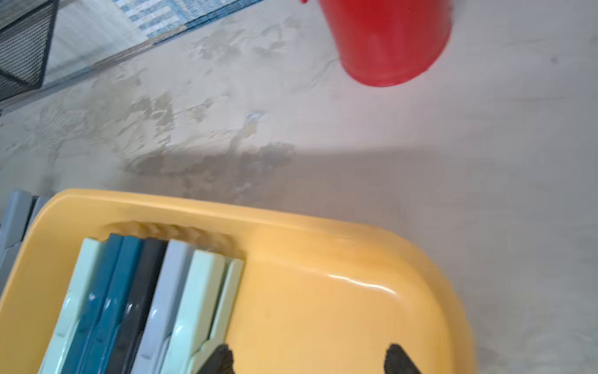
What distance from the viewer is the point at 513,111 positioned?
0.650 feet

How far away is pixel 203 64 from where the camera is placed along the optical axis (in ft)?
1.172

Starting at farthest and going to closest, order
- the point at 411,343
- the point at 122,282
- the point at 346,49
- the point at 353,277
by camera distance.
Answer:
1. the point at 122,282
2. the point at 346,49
3. the point at 353,277
4. the point at 411,343

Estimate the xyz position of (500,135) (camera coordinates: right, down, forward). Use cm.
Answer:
(13.7, -3.3, 19.7)

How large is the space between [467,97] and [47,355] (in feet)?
1.331

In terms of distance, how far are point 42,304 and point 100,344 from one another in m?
0.088

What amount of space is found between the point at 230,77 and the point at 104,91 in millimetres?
231

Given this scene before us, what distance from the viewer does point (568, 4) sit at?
8.06 inches

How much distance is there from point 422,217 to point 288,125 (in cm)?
14.1

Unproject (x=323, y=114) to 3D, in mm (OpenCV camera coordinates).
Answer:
(23, -59, 263)

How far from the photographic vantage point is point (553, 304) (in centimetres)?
15.8

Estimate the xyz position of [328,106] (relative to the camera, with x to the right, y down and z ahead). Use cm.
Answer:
(2.6, -6.6, 26.3)

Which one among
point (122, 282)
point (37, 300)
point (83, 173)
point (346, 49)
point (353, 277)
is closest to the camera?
point (353, 277)

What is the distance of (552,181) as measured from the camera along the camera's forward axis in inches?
6.93

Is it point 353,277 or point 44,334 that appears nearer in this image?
point 353,277

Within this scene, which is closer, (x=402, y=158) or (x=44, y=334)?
(x=402, y=158)

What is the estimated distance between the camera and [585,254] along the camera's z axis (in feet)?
0.521

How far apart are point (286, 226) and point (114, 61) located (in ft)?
1.432

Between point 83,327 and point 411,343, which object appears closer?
point 411,343

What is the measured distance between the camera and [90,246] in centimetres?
28.1

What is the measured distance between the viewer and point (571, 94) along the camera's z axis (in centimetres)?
18.7

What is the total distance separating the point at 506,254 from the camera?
0.175m

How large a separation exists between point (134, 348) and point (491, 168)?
0.288 m
